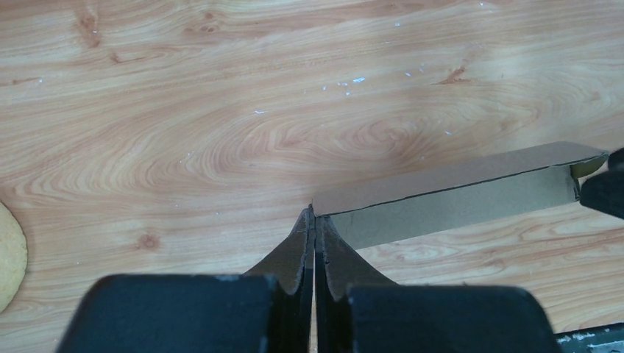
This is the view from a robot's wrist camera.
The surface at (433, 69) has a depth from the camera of 0.24 metres.
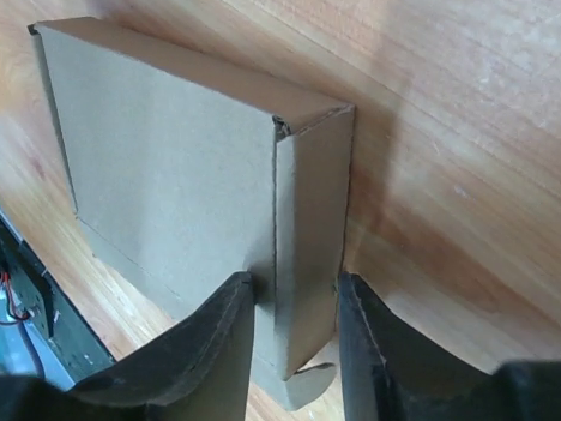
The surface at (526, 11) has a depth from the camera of 0.09 metres.
